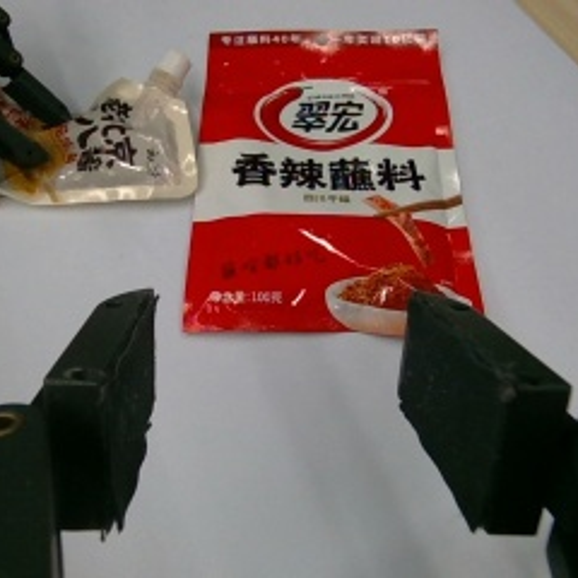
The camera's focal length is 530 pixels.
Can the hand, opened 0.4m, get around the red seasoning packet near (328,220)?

yes

